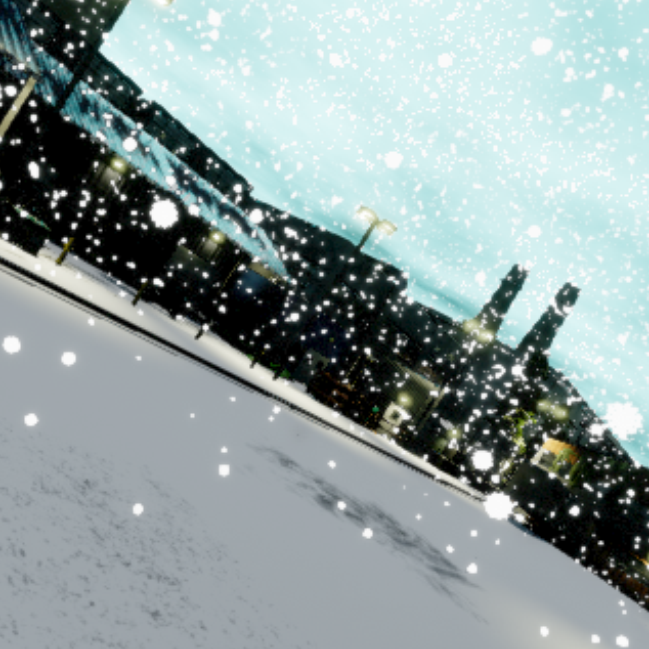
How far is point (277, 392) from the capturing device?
28.9 m

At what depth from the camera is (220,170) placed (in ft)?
159

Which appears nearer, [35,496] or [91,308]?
[35,496]

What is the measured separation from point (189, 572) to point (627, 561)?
57.5 m

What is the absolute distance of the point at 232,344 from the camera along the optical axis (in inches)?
1584

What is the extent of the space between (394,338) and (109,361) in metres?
41.1

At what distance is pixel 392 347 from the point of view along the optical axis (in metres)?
54.4

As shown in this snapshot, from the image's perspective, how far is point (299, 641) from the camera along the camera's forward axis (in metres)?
6.92

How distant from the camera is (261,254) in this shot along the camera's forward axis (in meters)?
43.4

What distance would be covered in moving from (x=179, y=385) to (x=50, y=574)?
11.9 m

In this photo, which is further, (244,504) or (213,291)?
(213,291)

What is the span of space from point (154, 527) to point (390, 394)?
4168 centimetres

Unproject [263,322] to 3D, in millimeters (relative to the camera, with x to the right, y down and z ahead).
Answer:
(-4615, -111, 46747)

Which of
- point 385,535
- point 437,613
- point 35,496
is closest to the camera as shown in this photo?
point 35,496

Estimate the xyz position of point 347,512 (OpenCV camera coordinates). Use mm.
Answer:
(438, 4280, 14895)

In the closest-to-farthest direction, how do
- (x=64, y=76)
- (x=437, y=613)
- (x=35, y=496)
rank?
1. (x=35, y=496)
2. (x=437, y=613)
3. (x=64, y=76)

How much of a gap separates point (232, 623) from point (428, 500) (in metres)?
22.5

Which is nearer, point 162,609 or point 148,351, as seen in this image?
point 162,609

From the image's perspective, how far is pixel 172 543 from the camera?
7242 mm

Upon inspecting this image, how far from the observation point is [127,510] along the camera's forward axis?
23.9 feet

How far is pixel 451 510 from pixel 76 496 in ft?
81.7

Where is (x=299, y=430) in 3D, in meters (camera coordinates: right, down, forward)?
(-0.99, 3.82, 23.37)

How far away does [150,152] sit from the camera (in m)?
38.0
